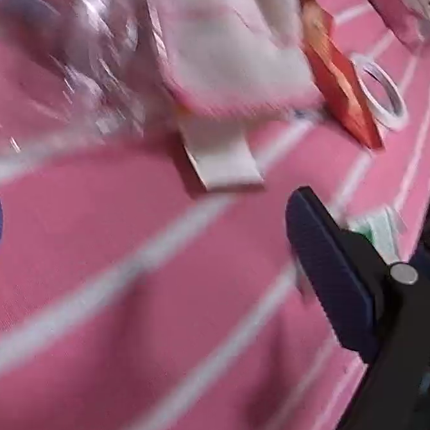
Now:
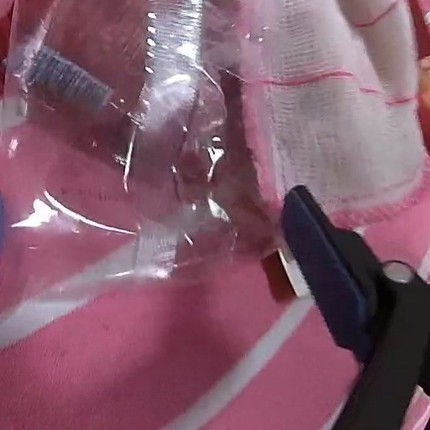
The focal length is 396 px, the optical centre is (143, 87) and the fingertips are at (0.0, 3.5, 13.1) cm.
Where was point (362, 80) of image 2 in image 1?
[248, 19]
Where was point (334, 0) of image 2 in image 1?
out of view
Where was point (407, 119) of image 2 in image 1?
[293, 57]
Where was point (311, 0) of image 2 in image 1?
out of view
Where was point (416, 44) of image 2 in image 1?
out of view
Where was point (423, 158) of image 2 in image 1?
[309, 86]
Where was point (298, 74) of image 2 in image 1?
[195, 9]
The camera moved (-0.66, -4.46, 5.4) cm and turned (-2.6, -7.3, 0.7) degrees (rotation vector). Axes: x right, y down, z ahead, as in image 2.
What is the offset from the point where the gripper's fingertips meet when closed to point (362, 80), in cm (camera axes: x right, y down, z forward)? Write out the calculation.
In image 1: (248, 19)
Lens distortion: noticeable, but triangulation still works here
With the camera's turn undone = (248, 19) rotated by (2.6, 7.3, -0.7) degrees = (304, -5)
Parallax in y = -5 − 80 = -85 px
Pixels from centre = -5 − 87 = -92 px
Depth = (focal length × move down − pixels from centre × move ahead) ÷ parallax = (396 × (-4.46) − (-92) × 5.4) ÷ (-85) = (-1766.16 − (-496.8)) ÷ (-85) = -1269.36 ÷ (-85) = 14.9 cm
Right of the camera ≈ 9.3 cm
Down from the camera ≈ -0.3 cm
From the fingertips = (right, down, depth) − fingertips = (9.3, -0.3, 14.9) − (0.0, 3.5, 13.1) = (9.3, -3.8, 1.8) cm
Would the fingertips close on that exact spot? no
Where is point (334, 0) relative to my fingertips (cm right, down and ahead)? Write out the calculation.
In image 1: out of view, so can't triangulate
Estimated depth ≈ 15.7 cm
Right of the camera ≈ 8.4 cm
Down from the camera ≈ -3.8 cm
From the fingertips = (right, down, depth) − fingertips = (8.4, -3.8, 15.7) − (0.0, 3.5, 13.1) = (8.4, -7.3, 2.6) cm
Would the fingertips close on that exact spot? no
